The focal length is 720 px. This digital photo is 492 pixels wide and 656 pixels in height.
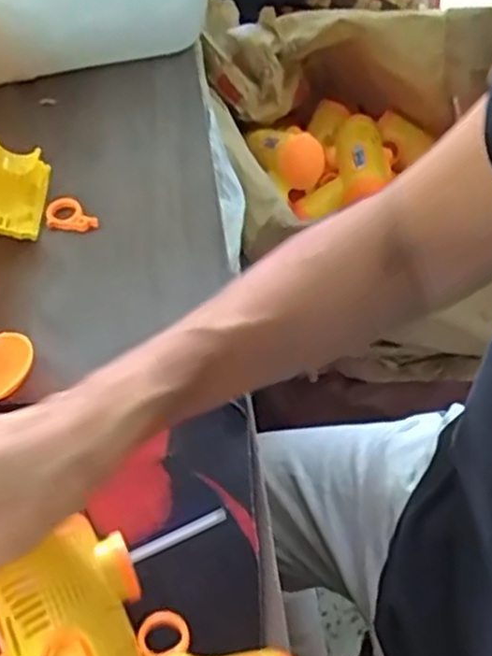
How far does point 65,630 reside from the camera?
30.0 centimetres

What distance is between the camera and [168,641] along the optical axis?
329 mm

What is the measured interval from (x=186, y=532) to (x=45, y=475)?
0.105 metres

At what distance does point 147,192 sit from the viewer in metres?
0.553

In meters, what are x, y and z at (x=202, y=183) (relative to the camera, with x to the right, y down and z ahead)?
(-0.032, -0.101, 0.559)

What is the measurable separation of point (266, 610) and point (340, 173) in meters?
0.626

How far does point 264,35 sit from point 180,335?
0.684 m

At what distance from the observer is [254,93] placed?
0.914 meters

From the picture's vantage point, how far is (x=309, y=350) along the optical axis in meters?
0.374

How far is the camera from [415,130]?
943 millimetres

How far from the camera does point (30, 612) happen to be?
1.007 feet

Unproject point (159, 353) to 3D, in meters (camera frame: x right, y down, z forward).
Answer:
(-0.038, 0.014, 0.320)

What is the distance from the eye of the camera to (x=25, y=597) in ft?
1.022

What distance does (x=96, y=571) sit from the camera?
1.084 ft

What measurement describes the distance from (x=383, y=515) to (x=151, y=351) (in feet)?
0.910

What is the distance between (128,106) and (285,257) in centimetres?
29.4

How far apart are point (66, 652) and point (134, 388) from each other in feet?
0.389

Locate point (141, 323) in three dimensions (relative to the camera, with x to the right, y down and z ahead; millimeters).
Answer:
(-71, 1, 498)
